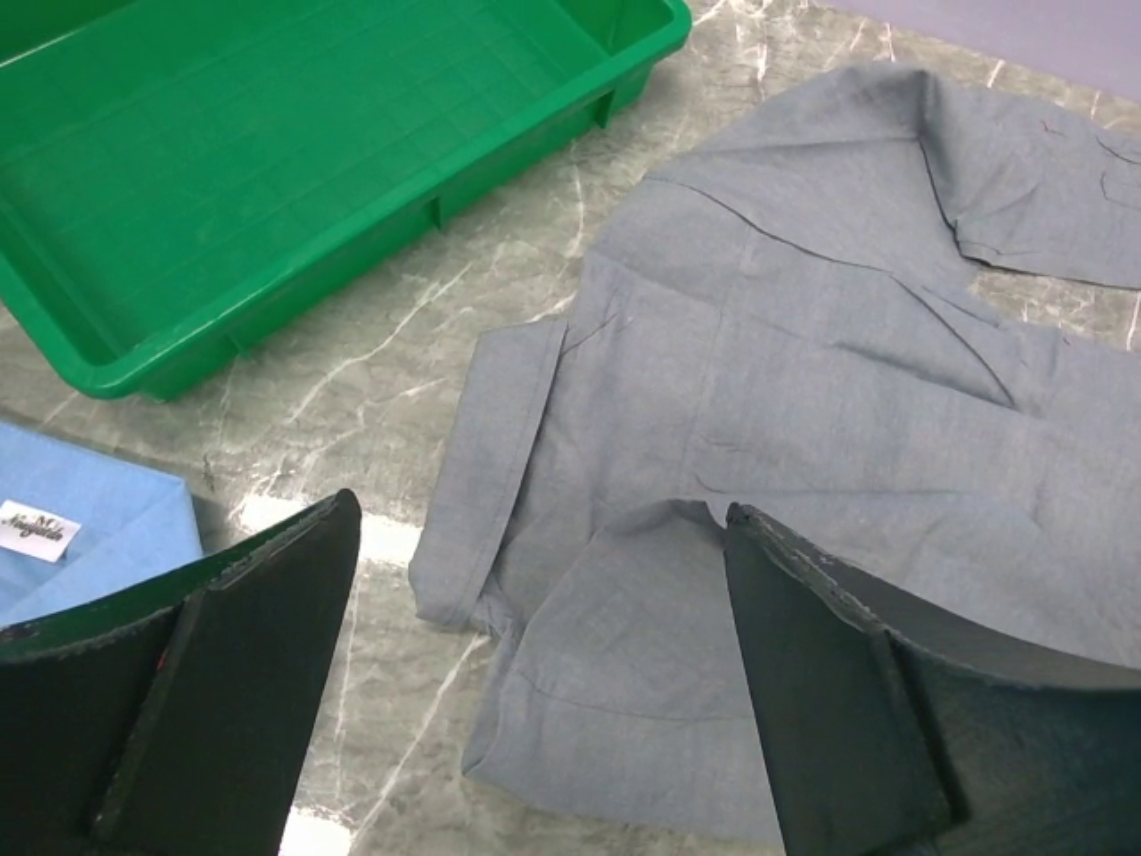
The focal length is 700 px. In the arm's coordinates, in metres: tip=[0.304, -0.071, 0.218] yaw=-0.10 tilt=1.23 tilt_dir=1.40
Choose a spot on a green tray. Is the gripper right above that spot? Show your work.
Green tray: at (216, 159)
Spot straight below the gripper: (481, 600)
Gap right in the picture ~ -0.158 m
Gap up in the picture ~ 0.237 m
Picture right, in the arm's axes = (cos(yaw), sin(yaw)) = (cos(-0.10), sin(-0.10)) = (0.995, -0.100)
Picture up, in the arm's axes = (-sin(yaw), cos(yaw)) = (0.100, 0.995)
Move = gap right * picture right + gap up * picture up = -0.158 * (0.995, -0.100) + 0.237 * (0.100, 0.995) = (-0.134, 0.252) m
Goal = tip + move = (0.304, -0.071) + (-0.134, 0.252) = (0.170, 0.181) m
Length of the move = sqrt((-0.134)**2 + 0.252**2) = 0.285 m
Lined up (within 0.02 m)? 0.285 >= 0.02, so no
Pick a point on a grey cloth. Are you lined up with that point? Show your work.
Grey cloth: at (774, 343)
Spot straight below the gripper: (481, 600)
Gap right in the picture ~ 0.163 m
Gap up in the picture ~ 0.152 m
Picture right, in the arm's axes = (cos(yaw), sin(yaw)) = (cos(-0.10), sin(-0.10)) = (0.995, -0.100)
Picture up, in the arm's axes = (-sin(yaw), cos(yaw)) = (0.100, 0.995)
Move = gap right * picture right + gap up * picture up = 0.163 * (0.995, -0.100) + 0.152 * (0.100, 0.995) = (0.177, 0.135) m
Goal = tip + move = (0.304, -0.071) + (0.177, 0.135) = (0.481, 0.064) m
Length of the move = sqrt(0.177**2 + 0.135**2) = 0.223 m
Lined up (within 0.02 m)? 0.223 >= 0.02, so no
